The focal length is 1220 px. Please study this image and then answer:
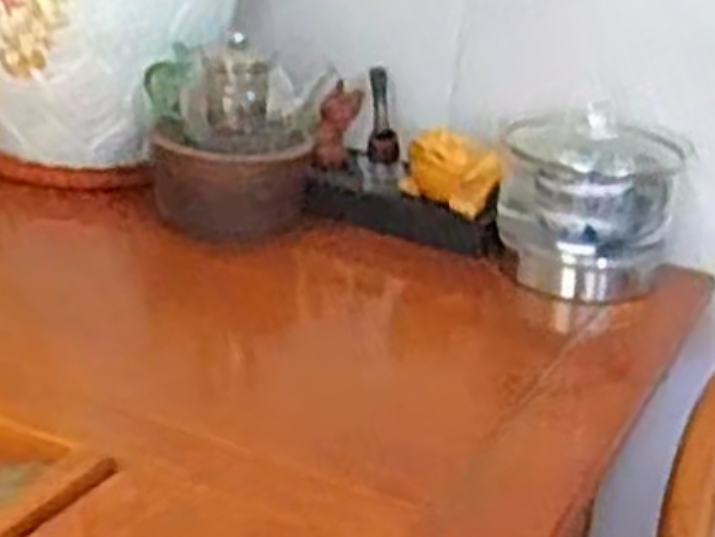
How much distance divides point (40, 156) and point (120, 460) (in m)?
0.480

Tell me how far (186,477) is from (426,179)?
0.458 meters

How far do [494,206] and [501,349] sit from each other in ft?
0.438

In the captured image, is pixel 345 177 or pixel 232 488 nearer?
pixel 232 488

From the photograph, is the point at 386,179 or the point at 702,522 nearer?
the point at 702,522

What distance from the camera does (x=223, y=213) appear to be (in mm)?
1102

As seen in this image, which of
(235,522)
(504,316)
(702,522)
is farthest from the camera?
(504,316)

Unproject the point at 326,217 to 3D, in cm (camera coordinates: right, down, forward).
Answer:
(-2.9, -5.0, 117.8)

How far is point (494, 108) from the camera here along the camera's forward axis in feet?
3.974

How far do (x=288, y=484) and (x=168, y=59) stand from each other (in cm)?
49.9

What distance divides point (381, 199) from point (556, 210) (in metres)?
0.210

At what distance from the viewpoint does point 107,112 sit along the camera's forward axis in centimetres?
109.0

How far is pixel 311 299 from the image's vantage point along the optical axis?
1.181m

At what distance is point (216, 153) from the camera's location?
1079 mm

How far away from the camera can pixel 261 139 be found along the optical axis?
42.39 inches

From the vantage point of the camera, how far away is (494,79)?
3.952 ft

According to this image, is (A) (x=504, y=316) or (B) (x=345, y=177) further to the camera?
(B) (x=345, y=177)

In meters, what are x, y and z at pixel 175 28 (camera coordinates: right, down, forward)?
(-0.159, -0.211, 1.082)

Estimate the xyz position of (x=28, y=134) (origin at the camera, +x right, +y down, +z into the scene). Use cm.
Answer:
(-29.5, -12.1, 111.6)

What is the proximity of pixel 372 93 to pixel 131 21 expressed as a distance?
25.1cm

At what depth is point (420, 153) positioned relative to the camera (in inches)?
42.56

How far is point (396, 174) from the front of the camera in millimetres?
1157

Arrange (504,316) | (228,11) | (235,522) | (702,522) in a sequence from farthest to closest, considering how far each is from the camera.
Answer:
(228,11) → (504,316) → (702,522) → (235,522)
